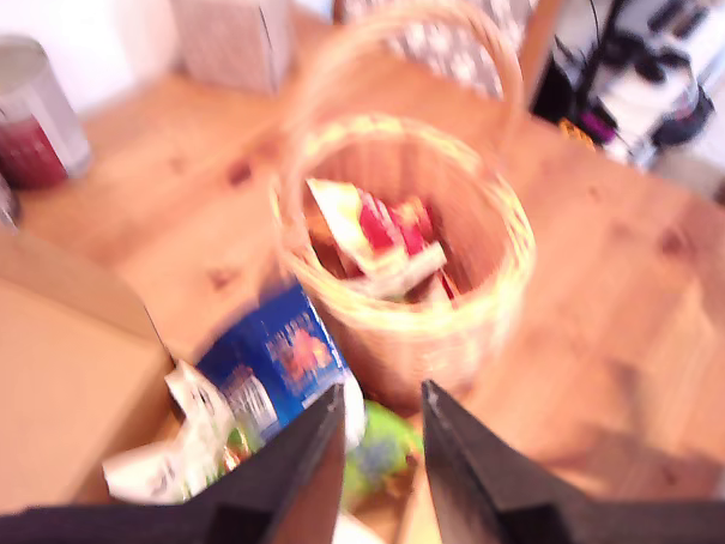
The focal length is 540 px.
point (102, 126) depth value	646 mm
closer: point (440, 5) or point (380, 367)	point (440, 5)
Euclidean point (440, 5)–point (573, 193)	342 mm
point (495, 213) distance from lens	423 mm
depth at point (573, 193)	581 mm
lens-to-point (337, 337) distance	390 mm
